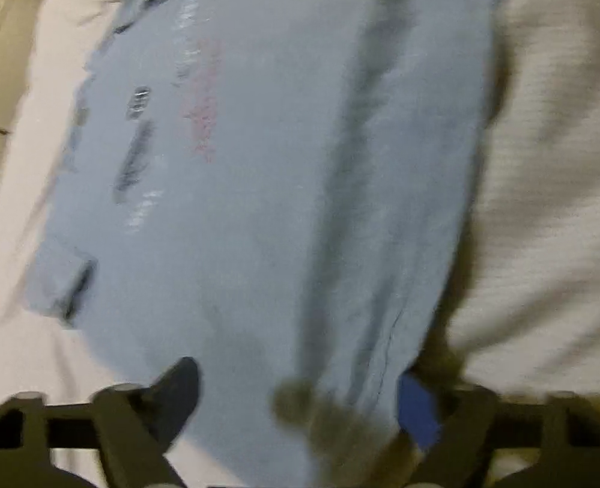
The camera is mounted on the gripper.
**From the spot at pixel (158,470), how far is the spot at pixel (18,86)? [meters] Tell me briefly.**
About 2.359 metres.

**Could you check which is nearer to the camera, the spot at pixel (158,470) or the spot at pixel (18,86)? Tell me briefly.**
The spot at pixel (158,470), I think.

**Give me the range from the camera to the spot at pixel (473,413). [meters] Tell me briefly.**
Estimated at 0.083 metres.

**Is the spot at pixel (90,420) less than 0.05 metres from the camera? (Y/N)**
N

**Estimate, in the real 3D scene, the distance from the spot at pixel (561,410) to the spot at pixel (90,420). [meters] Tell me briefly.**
The distance is about 0.101 metres.

